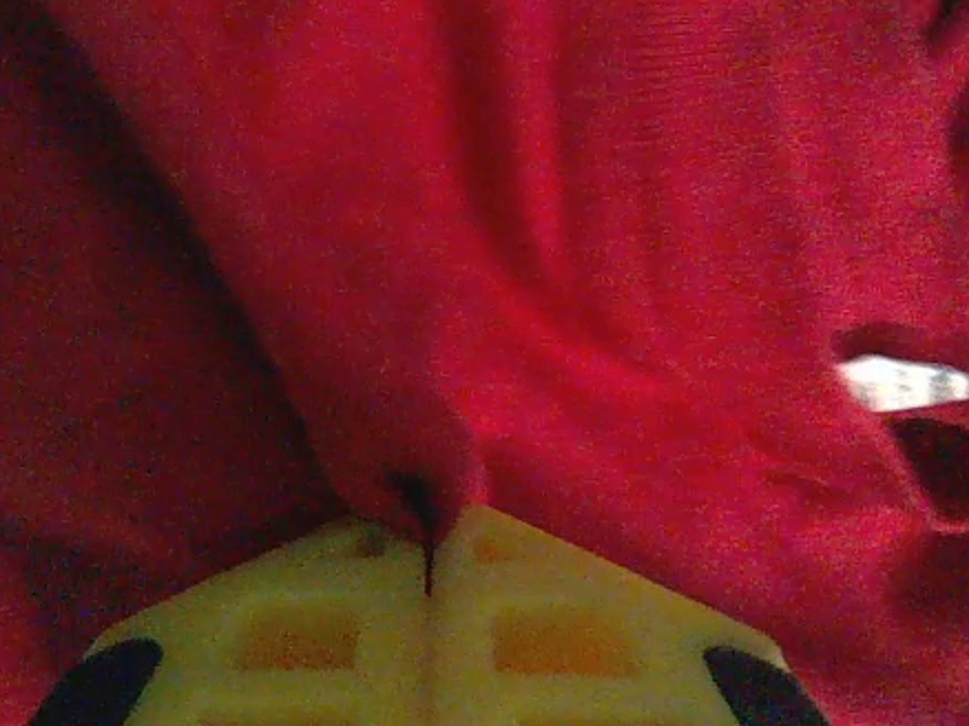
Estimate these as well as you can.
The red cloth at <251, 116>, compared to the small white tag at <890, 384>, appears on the left side in the image.
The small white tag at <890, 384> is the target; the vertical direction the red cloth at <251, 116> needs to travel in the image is down.
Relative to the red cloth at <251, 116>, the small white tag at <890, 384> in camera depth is farther.
